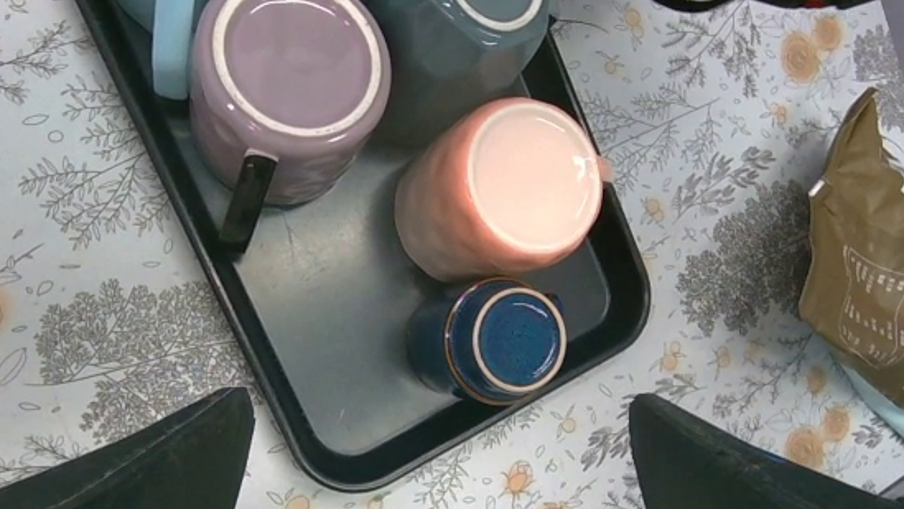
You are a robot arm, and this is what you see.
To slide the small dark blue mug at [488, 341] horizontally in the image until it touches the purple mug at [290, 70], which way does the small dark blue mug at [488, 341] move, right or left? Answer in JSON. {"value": "left"}
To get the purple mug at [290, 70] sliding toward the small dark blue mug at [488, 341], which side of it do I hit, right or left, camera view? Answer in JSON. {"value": "left"}
